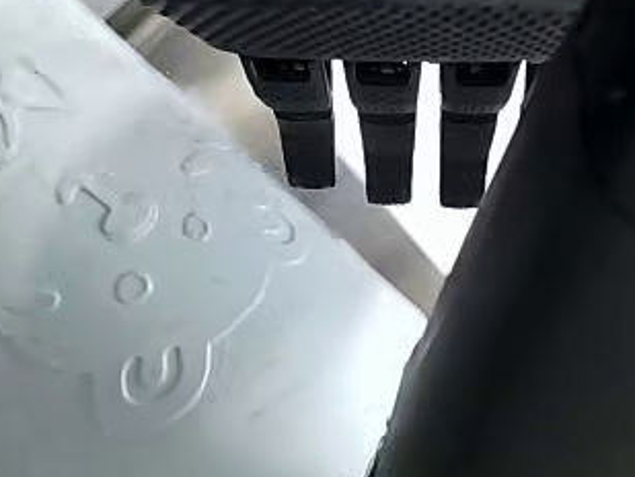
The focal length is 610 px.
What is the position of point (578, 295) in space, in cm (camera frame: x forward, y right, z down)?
(4.7, 2.1, 0.5)

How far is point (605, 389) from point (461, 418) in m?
0.01

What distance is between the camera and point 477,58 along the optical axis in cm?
7.6

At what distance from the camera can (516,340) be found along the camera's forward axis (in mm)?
52

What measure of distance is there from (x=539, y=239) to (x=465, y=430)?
0.068 feet

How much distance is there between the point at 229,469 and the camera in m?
0.12

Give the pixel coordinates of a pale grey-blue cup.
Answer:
[48, 268]

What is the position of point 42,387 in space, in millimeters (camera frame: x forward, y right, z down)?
(118, -47, 26)

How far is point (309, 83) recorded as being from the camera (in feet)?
0.35

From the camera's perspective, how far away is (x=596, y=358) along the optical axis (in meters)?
0.05

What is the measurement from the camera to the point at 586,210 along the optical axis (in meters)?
0.05

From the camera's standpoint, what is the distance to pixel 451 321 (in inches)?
2.34

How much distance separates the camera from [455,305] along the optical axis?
2.34 inches
